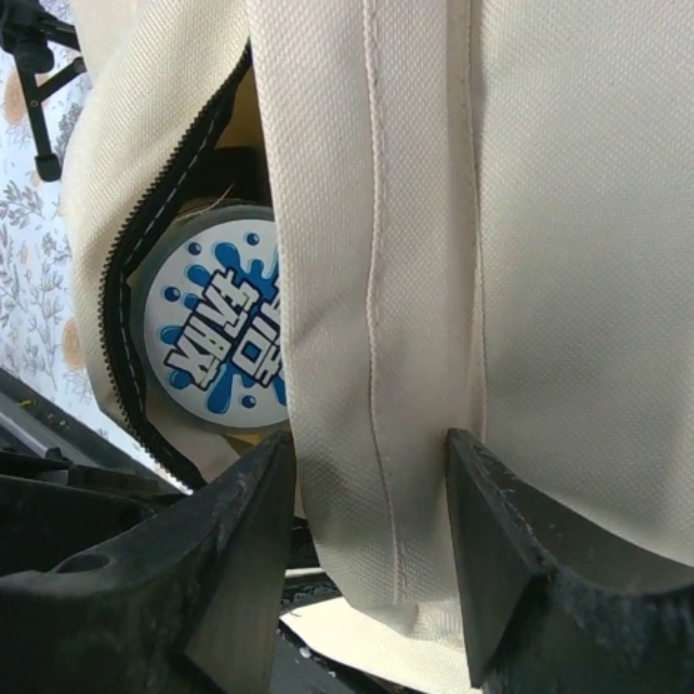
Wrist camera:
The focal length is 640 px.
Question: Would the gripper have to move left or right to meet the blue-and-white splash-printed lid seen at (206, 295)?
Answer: left

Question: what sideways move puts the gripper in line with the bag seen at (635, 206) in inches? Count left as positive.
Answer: -2

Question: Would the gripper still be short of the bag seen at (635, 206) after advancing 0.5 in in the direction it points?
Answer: yes

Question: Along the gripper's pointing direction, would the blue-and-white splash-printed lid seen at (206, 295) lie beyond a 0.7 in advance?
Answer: yes

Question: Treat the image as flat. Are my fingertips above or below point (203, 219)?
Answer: below

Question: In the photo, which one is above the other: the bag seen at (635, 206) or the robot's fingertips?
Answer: the bag seen at (635, 206)

